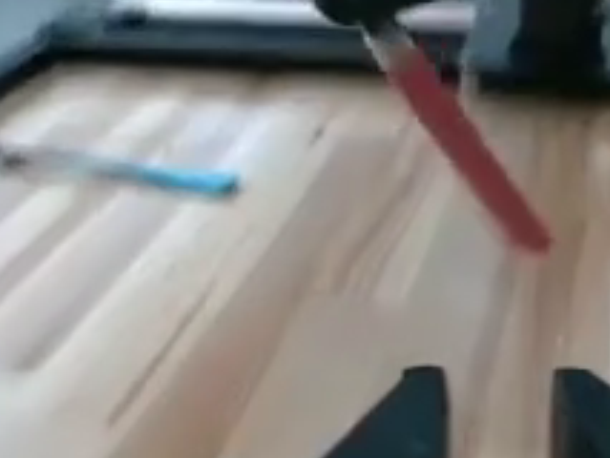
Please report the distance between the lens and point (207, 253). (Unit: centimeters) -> 45.6 centimeters
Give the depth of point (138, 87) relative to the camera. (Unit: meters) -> 0.664 meters
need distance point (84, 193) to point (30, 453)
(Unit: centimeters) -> 20.9 centimeters
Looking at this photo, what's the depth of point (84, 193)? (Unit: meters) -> 0.524 meters
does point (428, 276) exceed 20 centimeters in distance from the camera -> Yes
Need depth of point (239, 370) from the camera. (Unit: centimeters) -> 37.3 centimeters
